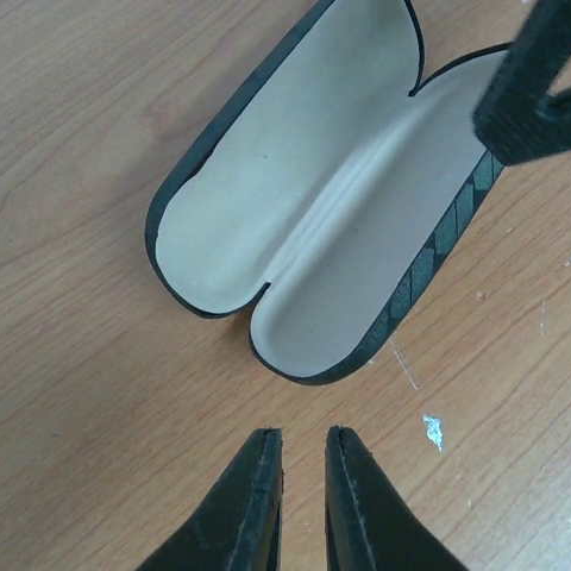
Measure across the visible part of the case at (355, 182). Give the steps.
True size ≈ 8.9 cm
Opposite edges: (236, 94), (449, 252)
Size in the image = √((449 − 236)² + (252 − 94)²) = 265 px
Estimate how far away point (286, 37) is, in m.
0.170
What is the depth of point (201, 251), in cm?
16.7
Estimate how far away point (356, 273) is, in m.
0.169
